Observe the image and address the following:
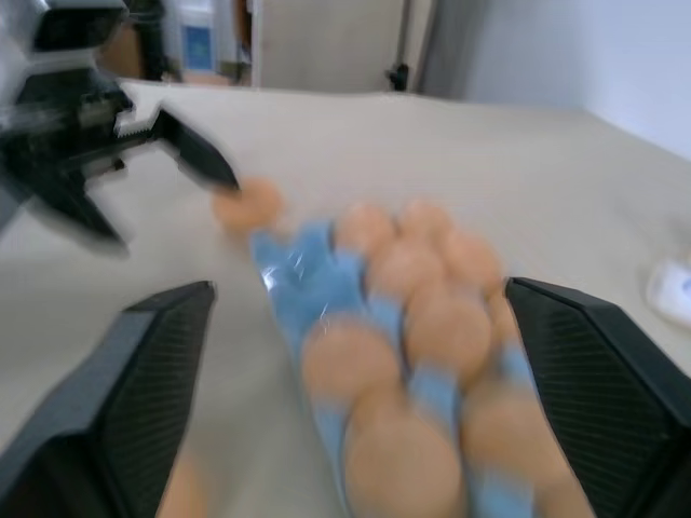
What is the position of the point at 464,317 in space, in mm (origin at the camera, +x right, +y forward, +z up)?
(59, 201, -29)

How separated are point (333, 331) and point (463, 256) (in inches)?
4.15

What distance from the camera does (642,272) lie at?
13.00 inches

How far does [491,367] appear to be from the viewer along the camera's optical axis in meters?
0.191

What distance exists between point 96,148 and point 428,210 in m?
0.205

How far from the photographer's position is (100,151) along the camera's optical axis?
0.777ft

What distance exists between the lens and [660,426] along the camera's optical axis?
0.057 metres

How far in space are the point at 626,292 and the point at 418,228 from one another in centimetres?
16.5

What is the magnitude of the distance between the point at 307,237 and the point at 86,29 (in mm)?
160

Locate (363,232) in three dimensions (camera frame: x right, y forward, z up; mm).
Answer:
(15, 268, 16)

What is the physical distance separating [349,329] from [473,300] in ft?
0.214

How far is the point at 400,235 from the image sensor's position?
275mm

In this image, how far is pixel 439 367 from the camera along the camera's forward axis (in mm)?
186

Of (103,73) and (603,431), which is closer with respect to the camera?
(603,431)

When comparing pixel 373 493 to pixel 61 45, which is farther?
pixel 61 45

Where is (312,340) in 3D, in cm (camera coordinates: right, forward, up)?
(-1.2, 18.7, -3.6)

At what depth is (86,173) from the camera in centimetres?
23.2

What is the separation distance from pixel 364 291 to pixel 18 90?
0.207m

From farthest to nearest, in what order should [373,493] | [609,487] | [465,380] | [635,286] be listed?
1. [635,286]
2. [465,380]
3. [373,493]
4. [609,487]

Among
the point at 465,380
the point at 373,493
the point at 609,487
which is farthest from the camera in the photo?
the point at 465,380

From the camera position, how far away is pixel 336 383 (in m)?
0.170

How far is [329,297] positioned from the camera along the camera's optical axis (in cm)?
22.0

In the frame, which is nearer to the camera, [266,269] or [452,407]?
[452,407]
